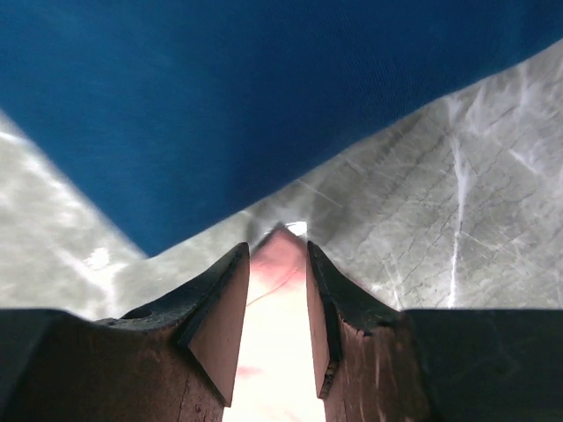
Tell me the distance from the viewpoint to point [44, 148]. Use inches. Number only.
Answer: 3.9
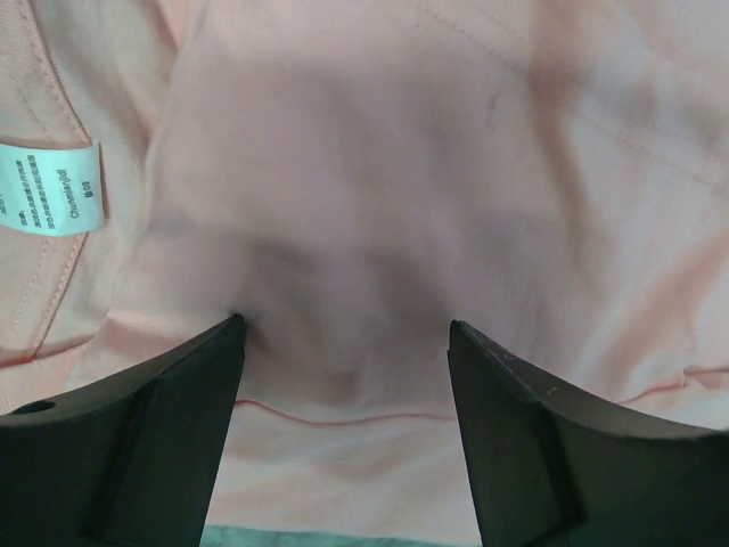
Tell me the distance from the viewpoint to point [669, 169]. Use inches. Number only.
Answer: 5.6
